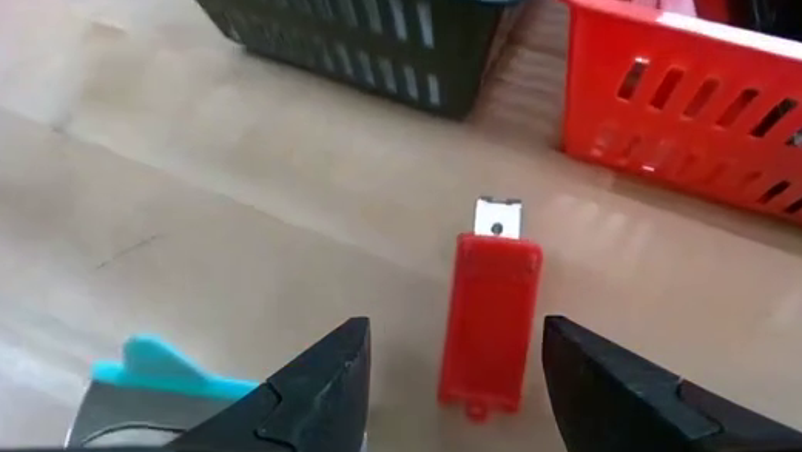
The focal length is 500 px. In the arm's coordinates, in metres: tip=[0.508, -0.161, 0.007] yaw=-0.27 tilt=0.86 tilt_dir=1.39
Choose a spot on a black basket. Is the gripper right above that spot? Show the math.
Black basket: pixel (361, 42)
Where the gripper would land: (464, 335)
Gap right in the picture ≈ -0.024 m
Gap up in the picture ≈ 0.074 m
Picture right, in the arm's axes = (cos(yaw), sin(yaw)) = (cos(-0.27), sin(-0.27)) = (0.964, -0.267)
Picture up, in the arm's axes = (-sin(yaw), cos(yaw)) = (0.267, 0.964)
Move = gap right · picture right + gap up · picture up = -0.024 · (0.964, -0.267) + 0.074 · (0.267, 0.964) = (-0.003, 0.078) m
Goal = tip + move = (0.508, -0.161) + (-0.003, 0.078) = (0.505, -0.083) m
Distance to move = √((-0.003)² + 0.078²) = 0.078 m
Lined up (within 0.02 m)? 0.078 ≥ 0.02, so no
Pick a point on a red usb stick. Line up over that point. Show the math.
Red usb stick: pixel (489, 321)
Where the gripper would land: (464, 335)
Gap right in the picture ≈ 0.004 m
Gap up in the picture ≈ -0.001 m
Picture right, in the arm's axes = (cos(yaw), sin(yaw)) = (cos(-0.27), sin(-0.27)) = (0.964, -0.267)
Picture up, in the arm's axes = (-sin(yaw), cos(yaw)) = (0.267, 0.964)
Move = gap right · picture right + gap up · picture up = 0.004 · (0.964, -0.267) + (-0.001) · (0.267, 0.964) = (0.004, -0.002) m
Goal = tip + move = (0.508, -0.161) + (0.004, -0.002) = (0.512, -0.163) m
Distance to move = √(0.004² + (-0.002)²) = 0.004 m
Already lined up (within 0.02 m)? 0.004 < 0.02, so yes
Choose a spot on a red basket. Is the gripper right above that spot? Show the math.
Red basket: pixel (747, 88)
Where the gripper would land: (464, 335)
Gap right in the picture ≈ 0.056 m
Gap up in the picture ≈ 0.038 m
Picture right, in the arm's axes = (cos(yaw), sin(yaw)) = (cos(-0.27), sin(-0.27)) = (0.964, -0.267)
Picture up, in the arm's axes = (-sin(yaw), cos(yaw)) = (0.267, 0.964)
Move = gap right · picture right + gap up · picture up = 0.056 · (0.964, -0.267) + 0.038 · (0.267, 0.964) = (0.064, 0.022) m
Goal = tip + move = (0.508, -0.161) + (0.064, 0.022) = (0.572, -0.139) m
Distance to move = √(0.064² + 0.022²) = 0.068 m
Lined up (within 0.02 m)? 0.068 ≥ 0.02, so no
